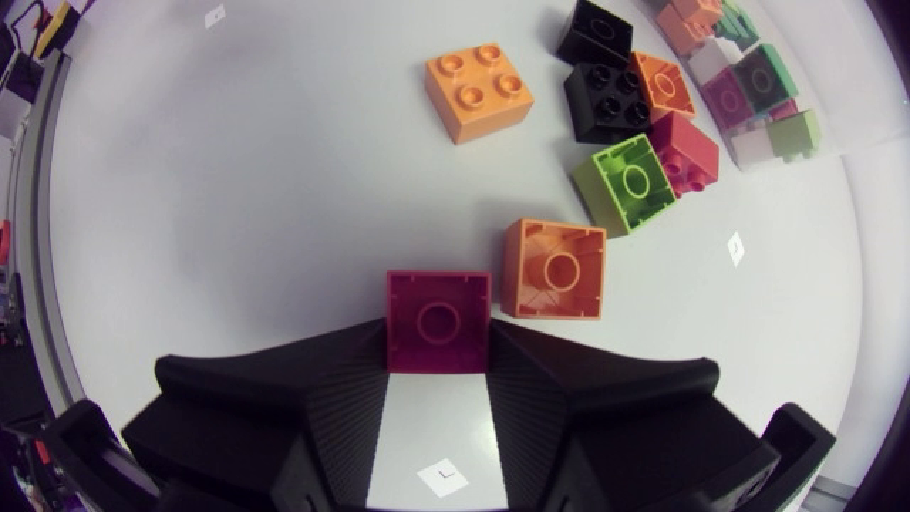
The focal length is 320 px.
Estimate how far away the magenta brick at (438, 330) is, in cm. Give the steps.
Actual size ≈ 3.2 cm
Edge pixels: (438, 272), (438, 373)
Apparent size = 373 - 272 = 101 px
Distance = focal length · actual size / apparent size = 320 · 3.2 / 101 = 10.1 cm
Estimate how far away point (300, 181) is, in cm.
12.0
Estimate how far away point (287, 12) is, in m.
0.13
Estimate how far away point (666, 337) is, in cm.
12.1
